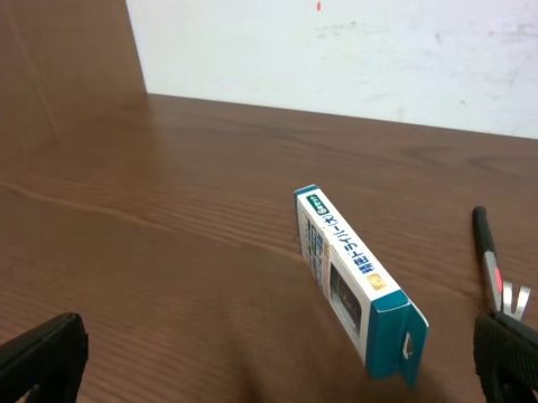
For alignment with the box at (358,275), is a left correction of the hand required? No
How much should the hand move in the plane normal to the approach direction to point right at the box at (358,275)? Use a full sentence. In the gripper's frame, pointing the fingers straight at the box at (358,275) calls for a shift of 4.0 centimeters to the right and 6.8 centimeters down.
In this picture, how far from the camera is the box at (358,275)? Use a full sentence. The box at (358,275) appears at a camera distance of 22.6 centimeters.
